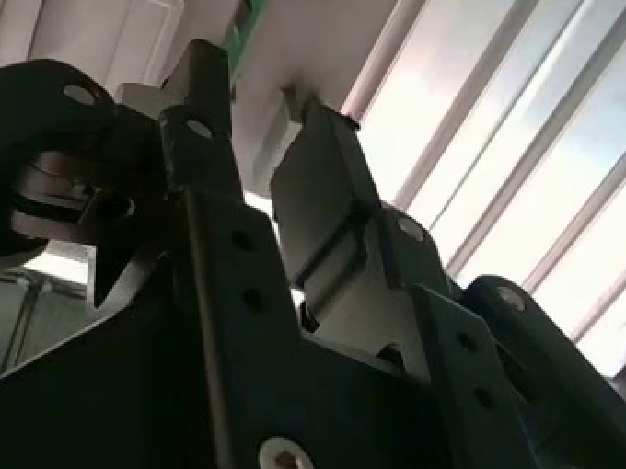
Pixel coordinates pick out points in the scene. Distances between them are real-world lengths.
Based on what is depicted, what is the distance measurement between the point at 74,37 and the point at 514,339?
198 mm

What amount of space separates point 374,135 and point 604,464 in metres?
0.211

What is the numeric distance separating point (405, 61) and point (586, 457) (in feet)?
0.663

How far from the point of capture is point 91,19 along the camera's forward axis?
0.251m

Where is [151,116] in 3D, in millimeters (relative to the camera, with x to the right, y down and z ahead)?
(-28, -20, 123)

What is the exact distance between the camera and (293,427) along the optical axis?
7.2cm

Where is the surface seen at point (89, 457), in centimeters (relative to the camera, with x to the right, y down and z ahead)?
(-2.0, 2.0, 6.7)

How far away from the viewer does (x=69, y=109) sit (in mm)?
106

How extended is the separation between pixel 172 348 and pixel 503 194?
267 mm

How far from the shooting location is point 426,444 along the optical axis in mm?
88

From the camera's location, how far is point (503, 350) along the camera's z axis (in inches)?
4.80

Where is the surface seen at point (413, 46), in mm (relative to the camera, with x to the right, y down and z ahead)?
(38, -72, 281)

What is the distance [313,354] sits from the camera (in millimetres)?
92

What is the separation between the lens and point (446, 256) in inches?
13.72

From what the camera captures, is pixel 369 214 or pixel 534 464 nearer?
pixel 534 464

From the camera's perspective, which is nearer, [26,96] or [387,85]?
[26,96]

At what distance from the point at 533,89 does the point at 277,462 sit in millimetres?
260

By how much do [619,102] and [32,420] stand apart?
0.291 metres

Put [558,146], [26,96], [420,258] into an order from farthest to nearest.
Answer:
1. [558,146]
2. [420,258]
3. [26,96]

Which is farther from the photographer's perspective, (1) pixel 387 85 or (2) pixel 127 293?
(1) pixel 387 85

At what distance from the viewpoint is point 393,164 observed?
1.030ft

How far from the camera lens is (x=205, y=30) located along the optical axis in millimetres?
259

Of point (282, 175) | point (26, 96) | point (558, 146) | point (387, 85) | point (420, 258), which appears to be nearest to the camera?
point (26, 96)
